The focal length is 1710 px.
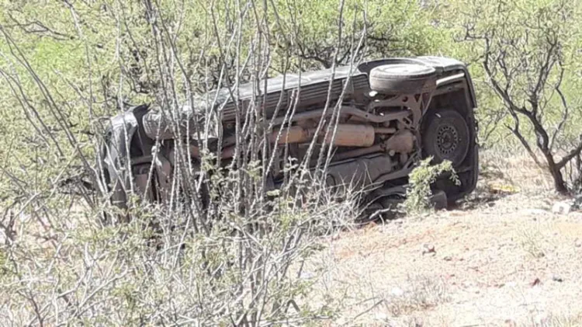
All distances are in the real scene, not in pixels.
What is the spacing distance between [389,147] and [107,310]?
1751 centimetres

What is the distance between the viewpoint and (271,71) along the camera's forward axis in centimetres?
2664

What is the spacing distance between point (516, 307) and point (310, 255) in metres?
3.93

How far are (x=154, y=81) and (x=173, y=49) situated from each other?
5753mm

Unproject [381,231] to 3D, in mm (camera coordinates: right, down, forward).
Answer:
(1112, 831, 21031)

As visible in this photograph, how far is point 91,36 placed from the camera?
71.8 ft

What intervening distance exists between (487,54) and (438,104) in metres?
3.20

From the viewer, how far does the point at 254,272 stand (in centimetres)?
793

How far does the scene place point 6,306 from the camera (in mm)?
7469

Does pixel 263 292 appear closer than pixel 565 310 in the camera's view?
Yes

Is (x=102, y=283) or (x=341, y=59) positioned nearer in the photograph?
(x=102, y=283)

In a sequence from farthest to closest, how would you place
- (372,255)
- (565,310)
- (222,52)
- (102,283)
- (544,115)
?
(544,115) > (372,255) > (565,310) > (222,52) > (102,283)

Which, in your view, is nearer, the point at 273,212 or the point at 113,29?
the point at 273,212

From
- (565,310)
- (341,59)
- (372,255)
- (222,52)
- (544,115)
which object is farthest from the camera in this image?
(544,115)

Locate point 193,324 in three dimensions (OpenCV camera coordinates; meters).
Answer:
(-0.41, 0.68, 7.20)

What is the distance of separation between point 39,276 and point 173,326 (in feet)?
1.97

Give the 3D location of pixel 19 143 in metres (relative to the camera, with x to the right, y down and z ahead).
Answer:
(-2.78, -0.21, 17.50)

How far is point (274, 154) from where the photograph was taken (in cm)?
888

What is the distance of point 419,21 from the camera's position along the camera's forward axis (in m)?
31.7

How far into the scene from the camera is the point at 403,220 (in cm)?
2228

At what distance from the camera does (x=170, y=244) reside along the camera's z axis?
326 inches

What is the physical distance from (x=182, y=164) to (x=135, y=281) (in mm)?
1060

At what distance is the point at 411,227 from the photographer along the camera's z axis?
814 inches
